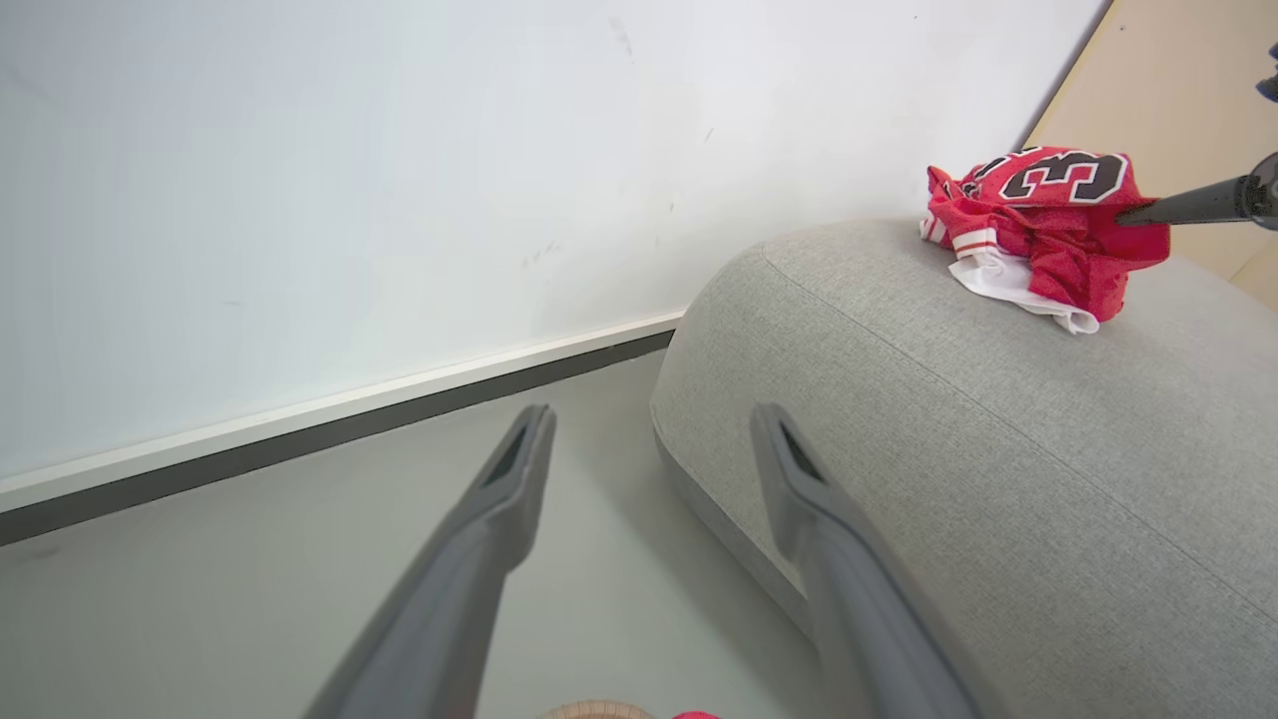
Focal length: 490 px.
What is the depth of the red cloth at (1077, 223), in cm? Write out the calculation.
Real size ≈ 15.2 cm
Edges: (966, 175), (1163, 260)
Size in pixels = √((1163 − 966)² + (260 − 175)²) = 215 px
Depth = focal length × real size / size in pixels = 490 × 15.2 / 215 = 34.6 cm
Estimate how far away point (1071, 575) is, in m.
0.274
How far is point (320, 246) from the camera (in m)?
0.411
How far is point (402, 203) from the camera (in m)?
0.432
